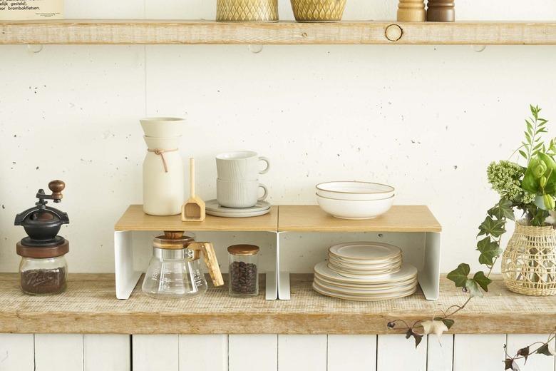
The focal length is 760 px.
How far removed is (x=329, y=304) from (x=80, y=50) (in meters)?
1.03

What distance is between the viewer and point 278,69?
7.29ft

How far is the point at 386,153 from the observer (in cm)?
227

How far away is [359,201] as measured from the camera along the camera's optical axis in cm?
206

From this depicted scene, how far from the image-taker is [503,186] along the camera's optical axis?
2.03 meters

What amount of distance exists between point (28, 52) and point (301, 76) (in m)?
0.81

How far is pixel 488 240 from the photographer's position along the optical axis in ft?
6.72

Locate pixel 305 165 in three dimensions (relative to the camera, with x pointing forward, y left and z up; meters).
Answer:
(2.28, -0.08, 0.06)

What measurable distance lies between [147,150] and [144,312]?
1.52 feet

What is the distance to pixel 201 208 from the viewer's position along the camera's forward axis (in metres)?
2.07

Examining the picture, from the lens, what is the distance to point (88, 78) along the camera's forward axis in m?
2.23

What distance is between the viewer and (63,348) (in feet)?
6.59

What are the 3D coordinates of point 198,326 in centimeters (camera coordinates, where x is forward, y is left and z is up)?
(197, 21, -37)

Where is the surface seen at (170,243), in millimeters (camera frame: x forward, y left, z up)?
(2074, 297, -160)

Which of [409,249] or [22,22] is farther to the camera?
[409,249]

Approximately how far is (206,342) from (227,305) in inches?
4.5

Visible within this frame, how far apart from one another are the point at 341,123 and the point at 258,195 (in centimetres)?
33

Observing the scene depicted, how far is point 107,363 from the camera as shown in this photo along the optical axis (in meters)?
2.02

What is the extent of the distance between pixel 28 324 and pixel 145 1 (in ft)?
3.14

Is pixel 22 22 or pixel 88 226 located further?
pixel 88 226
